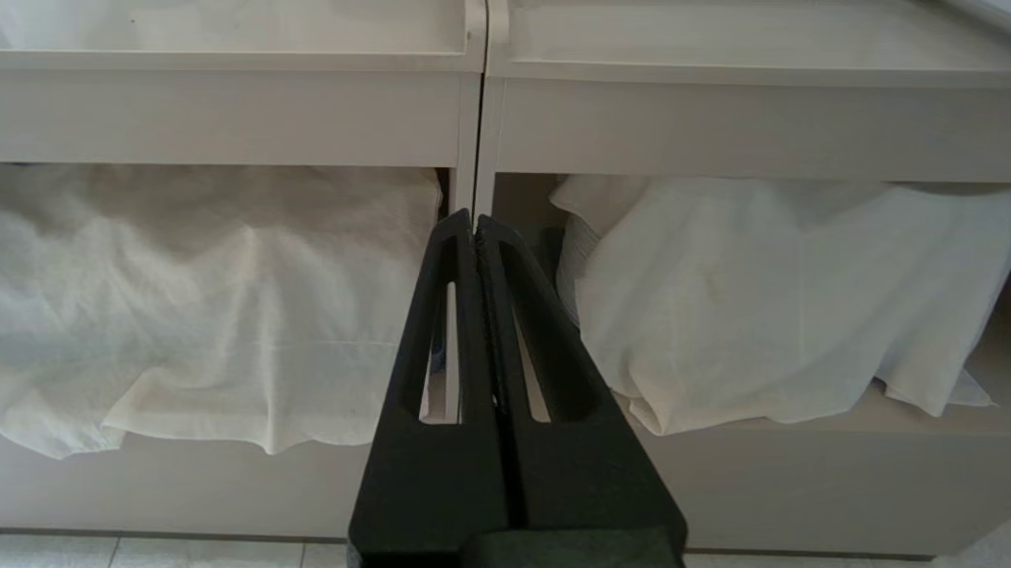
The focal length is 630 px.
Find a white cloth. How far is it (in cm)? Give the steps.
Pixel: (771, 290)
Edges: (576, 304), (990, 311)
Span in pixels = √((990 - 576)² + (311 - 304)²) = 414 px
Physical span ≈ 46.8 cm
Depth = focal length · physical span / span in pixels = 630 · 46.8 / 414 = 71.2 cm
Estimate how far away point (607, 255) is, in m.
0.715
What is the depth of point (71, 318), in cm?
79.0
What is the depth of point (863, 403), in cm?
81.7
